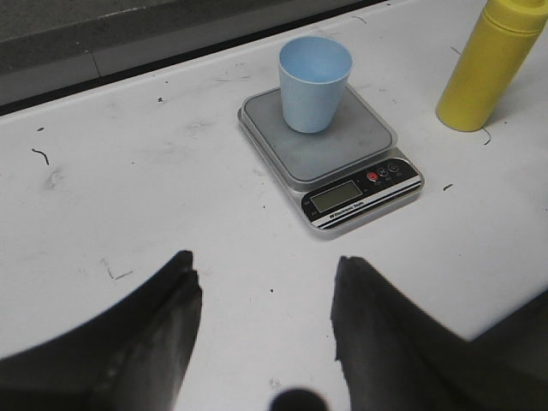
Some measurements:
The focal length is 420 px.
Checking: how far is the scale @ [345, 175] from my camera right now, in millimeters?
463

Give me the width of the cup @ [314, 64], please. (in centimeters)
6.4

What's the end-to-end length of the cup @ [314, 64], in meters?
0.101

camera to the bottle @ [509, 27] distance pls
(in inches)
16.7

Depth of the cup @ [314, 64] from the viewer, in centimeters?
45.8

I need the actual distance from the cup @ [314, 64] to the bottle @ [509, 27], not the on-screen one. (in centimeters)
19.6

